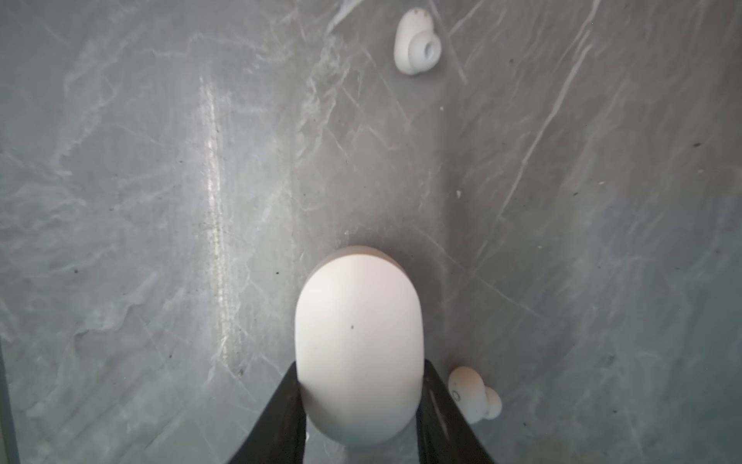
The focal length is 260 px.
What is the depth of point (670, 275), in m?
0.130
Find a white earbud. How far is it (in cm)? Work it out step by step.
Position in the image: (418, 47)
Edge pixels: (394, 48), (435, 34)
Size in the image = sqrt((435 - 394)**2 + (48 - 34)**2) = 43 px
True size ~ 1.7 cm
Depth = focal length * true size / size in the image = 260 * 1.7 / 43 = 10.3 cm
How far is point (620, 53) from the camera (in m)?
0.121
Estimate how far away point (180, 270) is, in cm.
11.3
